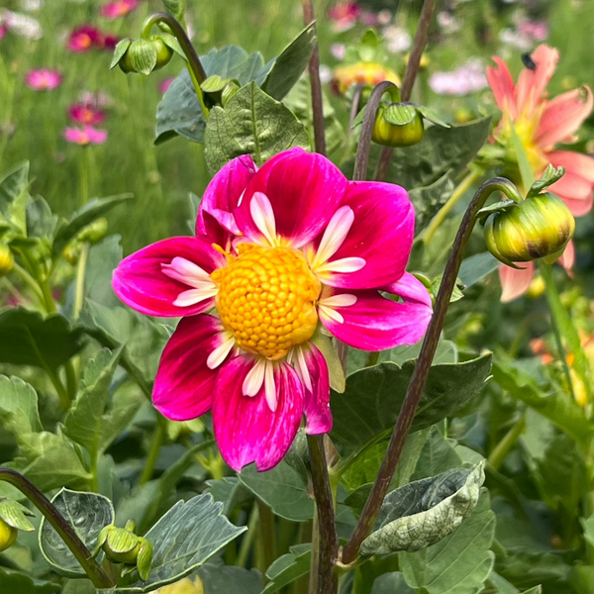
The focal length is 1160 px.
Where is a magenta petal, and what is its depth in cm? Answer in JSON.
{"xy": [255, 416], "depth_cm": 29.0}
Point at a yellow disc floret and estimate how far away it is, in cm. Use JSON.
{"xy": [267, 299], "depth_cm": 28.5}
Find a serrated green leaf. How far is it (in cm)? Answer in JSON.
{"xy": [388, 398], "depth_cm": 30.5}
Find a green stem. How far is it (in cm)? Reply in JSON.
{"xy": [422, 367], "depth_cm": 28.3}
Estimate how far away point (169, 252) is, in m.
0.299
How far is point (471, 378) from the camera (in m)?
0.293
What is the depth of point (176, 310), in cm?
29.7
